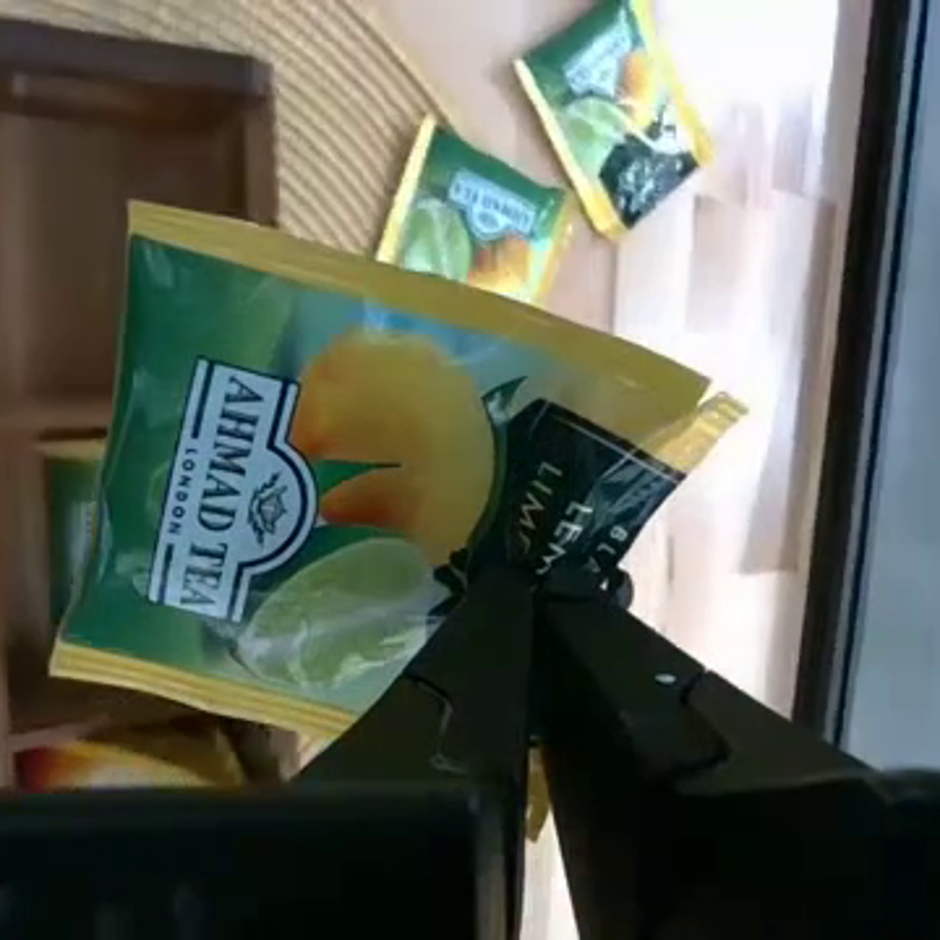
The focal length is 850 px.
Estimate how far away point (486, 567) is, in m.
0.104
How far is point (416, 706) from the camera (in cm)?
6.8
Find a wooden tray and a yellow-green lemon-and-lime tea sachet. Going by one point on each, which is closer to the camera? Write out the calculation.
Wooden tray: pixel (77, 121), depth: about 22.1 cm
Yellow-green lemon-and-lime tea sachet: pixel (382, 432), depth: about 10.0 cm
Depths: 10.0 < 22.1
Closer: yellow-green lemon-and-lime tea sachet
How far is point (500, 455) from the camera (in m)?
0.102
